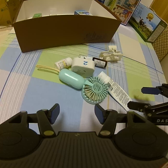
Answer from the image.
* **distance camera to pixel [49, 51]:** 28.4 cm.
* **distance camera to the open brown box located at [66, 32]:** 25.6 cm.
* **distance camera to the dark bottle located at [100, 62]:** 28.7 cm.
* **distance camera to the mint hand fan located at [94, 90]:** 22.9 cm.
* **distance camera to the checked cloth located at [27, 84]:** 22.3 cm.
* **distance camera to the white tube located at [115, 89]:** 26.9 cm.
